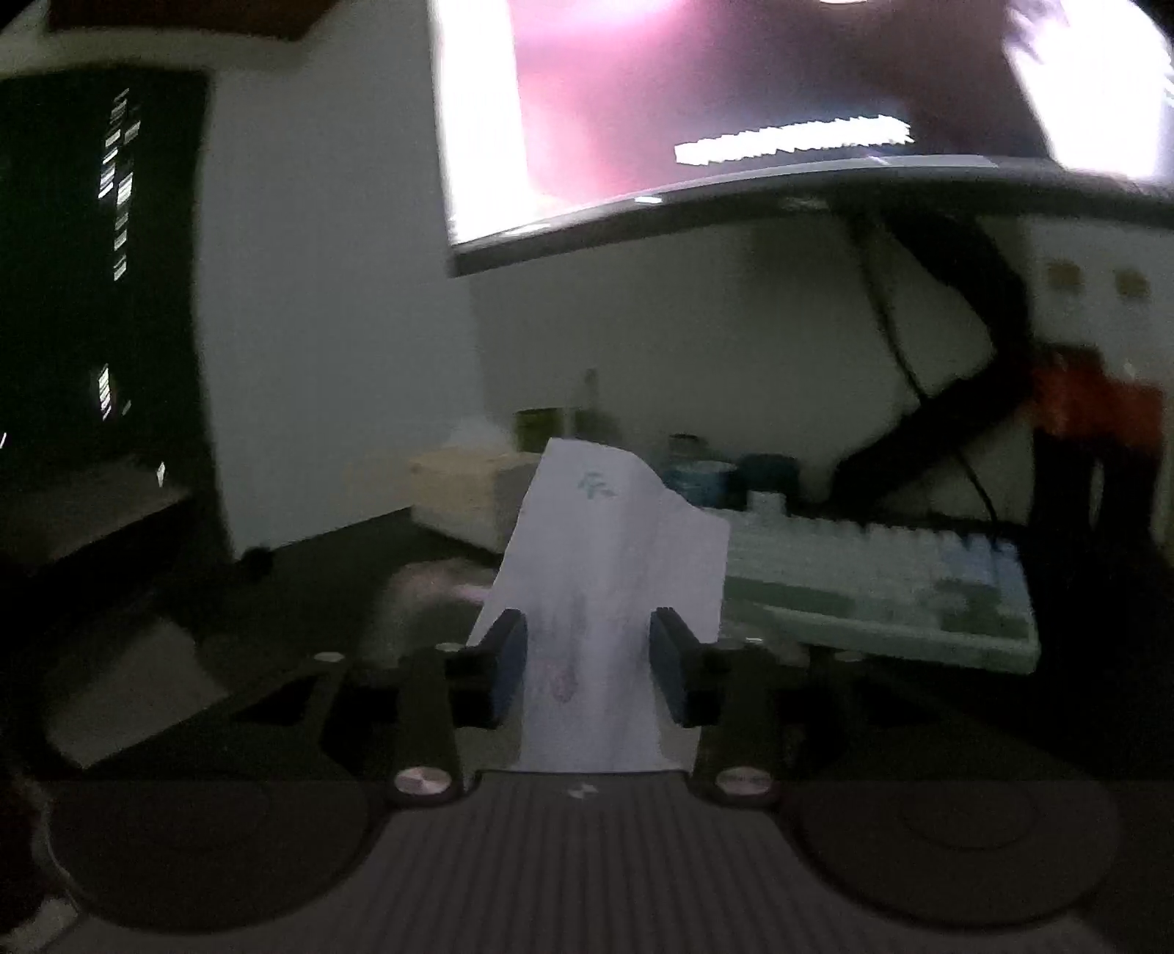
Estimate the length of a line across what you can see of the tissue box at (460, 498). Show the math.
Physical size ≈ 8.9 cm
Endpoints: (448, 535), (478, 450)
Size in the image = √((478 - 448)² + (535 - 450)²) = 90 px
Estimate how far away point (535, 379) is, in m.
0.78
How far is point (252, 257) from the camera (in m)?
1.08
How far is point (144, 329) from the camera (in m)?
0.93
